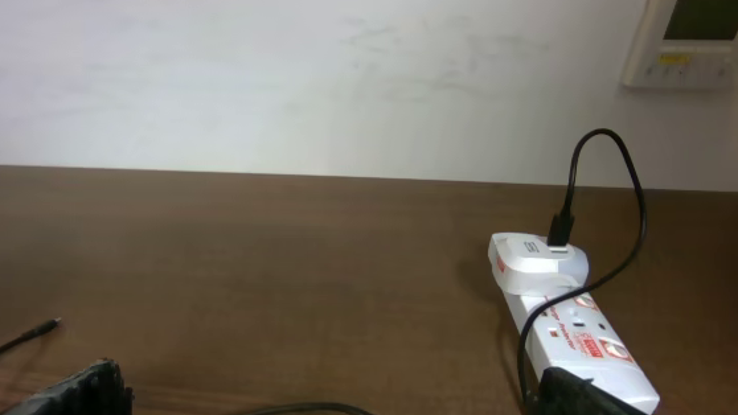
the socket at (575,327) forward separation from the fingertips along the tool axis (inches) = 7.4
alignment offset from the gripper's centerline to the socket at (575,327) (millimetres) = 180 right, 129 down
